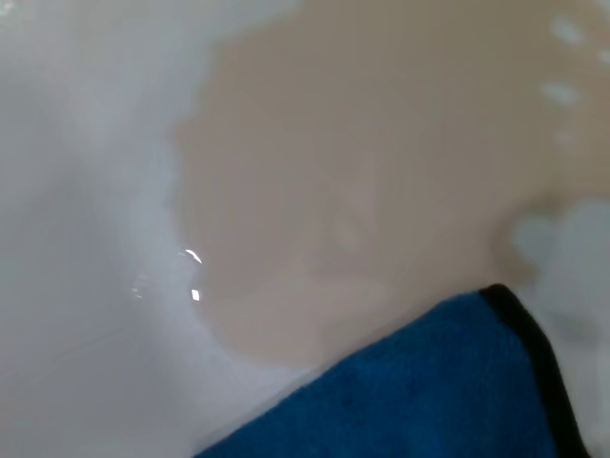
> What is the depth value of the tan liquid @ (x=361, y=180)?
200mm
> Guess how far pixel (x=65, y=409) is from the lens.
196mm
> I want to know how far pixel (x=404, y=253) is from the camera.
198mm
